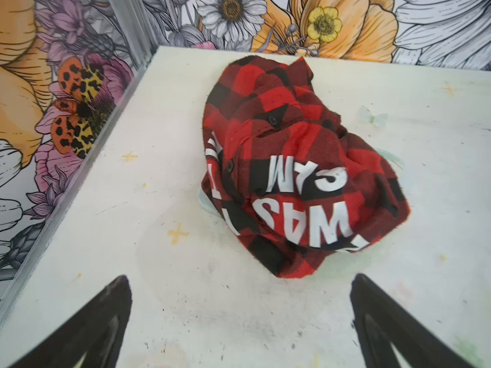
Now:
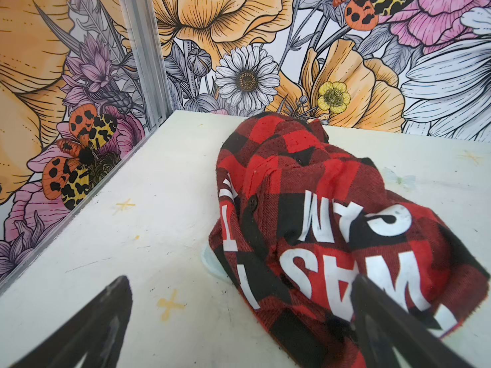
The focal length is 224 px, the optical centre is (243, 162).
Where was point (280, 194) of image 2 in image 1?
[250, 159]
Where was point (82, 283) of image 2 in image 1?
[110, 222]
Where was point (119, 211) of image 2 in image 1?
[125, 163]
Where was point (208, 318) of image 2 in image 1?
[205, 241]
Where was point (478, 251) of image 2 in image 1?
[419, 182]
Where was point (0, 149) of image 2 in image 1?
[8, 121]
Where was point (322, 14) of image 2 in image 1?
out of view
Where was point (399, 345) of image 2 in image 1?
on the gripper
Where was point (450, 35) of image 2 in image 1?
out of view
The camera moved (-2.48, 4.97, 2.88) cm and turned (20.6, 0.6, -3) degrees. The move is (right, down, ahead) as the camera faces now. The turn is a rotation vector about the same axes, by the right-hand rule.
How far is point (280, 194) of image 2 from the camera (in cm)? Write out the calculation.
Match in image 1: (250, 159)
Lens distortion: small
Corrected for the turn = (250, 159) rotated by (-20.6, -0.6, 3) degrees = (246, 243)
Parallax in y = 243 - 194 = 49 px
Pixels from centre = 243 - 162 = 81 px
Depth = (focal length * move down - pixels from centre * move ahead) / parallax = (224 * 4.97 - 81 * 2.88) / 49 = (1113.28 - 233.28) / 49 = 880 / 49 = 18.0 cm
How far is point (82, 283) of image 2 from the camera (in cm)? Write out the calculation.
Match in image 1: (110, 222)
Lens distortion: small, but non-square pixels can throw off triangulation
Depth by eye: about 20.9 cm
